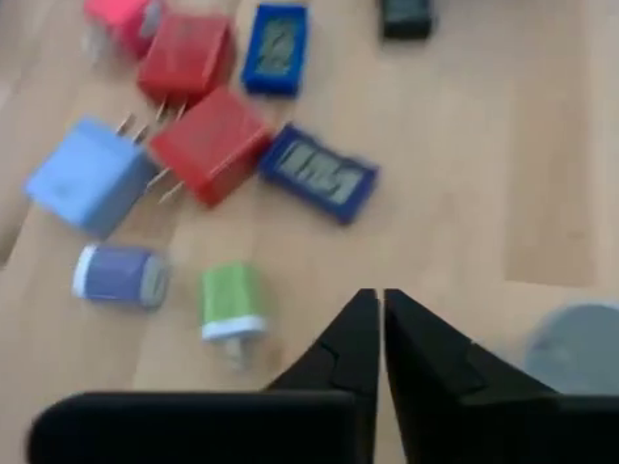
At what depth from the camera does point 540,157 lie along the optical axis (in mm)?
241

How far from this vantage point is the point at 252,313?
0.203 metres

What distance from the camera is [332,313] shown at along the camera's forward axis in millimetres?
228

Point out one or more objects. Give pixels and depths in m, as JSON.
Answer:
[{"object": "light-blue block", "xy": [93, 178], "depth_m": 0.233}]

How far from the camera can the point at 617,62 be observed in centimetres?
25.4

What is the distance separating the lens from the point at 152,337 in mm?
236

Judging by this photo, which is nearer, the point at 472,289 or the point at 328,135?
the point at 472,289

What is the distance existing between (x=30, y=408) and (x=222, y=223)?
139 mm

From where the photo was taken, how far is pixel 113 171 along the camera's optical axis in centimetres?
23.3

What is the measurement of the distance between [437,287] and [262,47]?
181 millimetres

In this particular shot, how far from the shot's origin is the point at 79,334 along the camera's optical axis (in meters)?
0.242

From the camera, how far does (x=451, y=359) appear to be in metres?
0.066

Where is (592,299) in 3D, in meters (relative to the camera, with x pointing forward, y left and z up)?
(0.213, -0.149, -0.036)

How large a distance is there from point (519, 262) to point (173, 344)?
0.633ft

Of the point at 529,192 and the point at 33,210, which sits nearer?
the point at 529,192

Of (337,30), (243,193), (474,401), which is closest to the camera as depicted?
(474,401)

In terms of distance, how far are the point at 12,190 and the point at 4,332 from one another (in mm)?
88

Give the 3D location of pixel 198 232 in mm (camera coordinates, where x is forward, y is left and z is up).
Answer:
(252, 64, 0)
